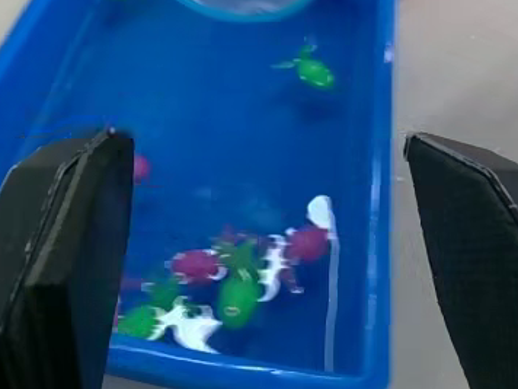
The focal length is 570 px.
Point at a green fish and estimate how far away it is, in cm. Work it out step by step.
Location: (239, 293)
Edges: (226, 327), (247, 274)
Size in pixels = sqrt((247 - 226)^2 + (327 - 274)^2) = 57 px
Physical size ≈ 2.5 cm
Depth = focal length * physical size / size in pixels = 570 * 2.5 / 57 = 25.0 cm
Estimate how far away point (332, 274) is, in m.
0.268
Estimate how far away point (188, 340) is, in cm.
23.8
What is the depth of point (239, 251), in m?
0.273
